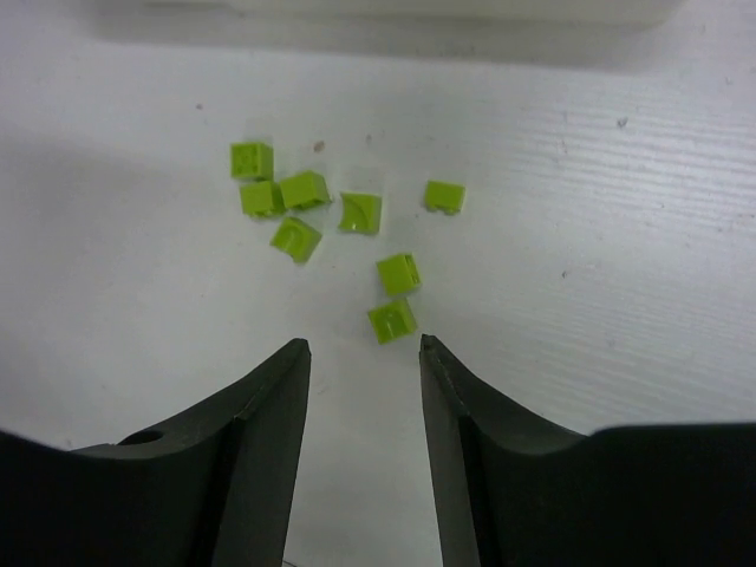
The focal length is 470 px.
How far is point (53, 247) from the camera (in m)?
0.268
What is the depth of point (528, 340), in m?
0.198
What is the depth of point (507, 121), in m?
0.195
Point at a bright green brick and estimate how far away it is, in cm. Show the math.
Position in the image: (295, 236)
Edges: (278, 229), (313, 251)
Span in the image = √((313 - 278)² + (251 - 229)²) = 41 px
Real span ≈ 1.9 cm
Distance = focal length × real span / span in the image = 470 × 1.9 / 41 = 21.8 cm
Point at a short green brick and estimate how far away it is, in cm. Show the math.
Position in the image: (392, 321)
Edges: (374, 328), (411, 314)
Span in the image = √((411 - 374)² + (328 - 314)²) = 40 px
Real span ≈ 1.8 cm
Distance = focal length × real span / span in the image = 470 × 1.8 / 40 = 21.1 cm
